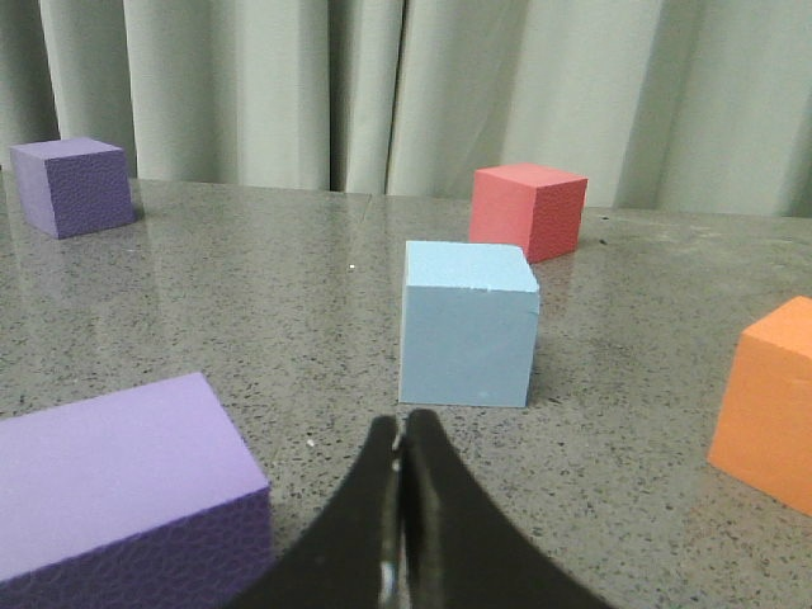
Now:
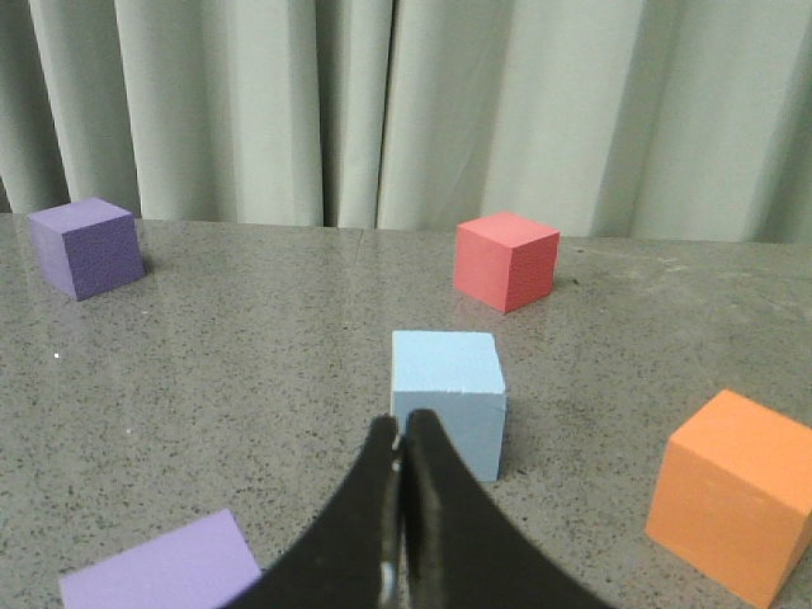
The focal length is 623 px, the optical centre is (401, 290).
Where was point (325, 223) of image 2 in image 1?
[332, 189]
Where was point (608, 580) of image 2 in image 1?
[668, 507]
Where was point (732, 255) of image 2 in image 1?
[769, 227]
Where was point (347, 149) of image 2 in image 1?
[357, 106]
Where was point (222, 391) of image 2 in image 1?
[210, 318]
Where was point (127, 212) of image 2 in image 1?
[118, 148]
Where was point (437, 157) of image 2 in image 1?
[452, 119]
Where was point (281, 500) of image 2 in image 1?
[270, 416]
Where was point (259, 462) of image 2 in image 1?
[247, 381]
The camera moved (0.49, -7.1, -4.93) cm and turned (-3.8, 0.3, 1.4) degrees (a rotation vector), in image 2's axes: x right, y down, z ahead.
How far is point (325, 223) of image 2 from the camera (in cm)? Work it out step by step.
In image 1: (332, 189)
Lens distortion: small
Corrected for the turn = (332, 189) rotated by (3.8, -0.3, -1.4) degrees = (325, 148)
Disparity in y = 148 − 223 = -75 px
Pixels from centre = 148 − 290 = -142 px
Depth = (focal length × move down − pixels from centre × move ahead) ÷ disparity = (623 × (-7.1) − (-142) × (-4.93)) ÷ (-75) = (-4423.3 − 700.06) ÷ (-75) = -5123.36 ÷ (-75) = 68.3 cm
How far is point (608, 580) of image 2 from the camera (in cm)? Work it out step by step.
In image 1: (668, 507)
Lens distortion: small
Corrected for the turn = (668, 507) rotated by (3.8, -0.3, -1.4) degrees = (663, 455)
Disparity in y = 455 − 580 = -125 px
Pixels from centre = 455 − 290 = 165 px
Depth = (focal length × move down − pixels from centre × move ahead) ÷ disparity = (623 × (-7.1) − 165 × (-4.93)) ÷ (-125) = (-4423.3 − (-813.45)) ÷ (-125) = -3609.85 ÷ (-125) = 28.9 cm
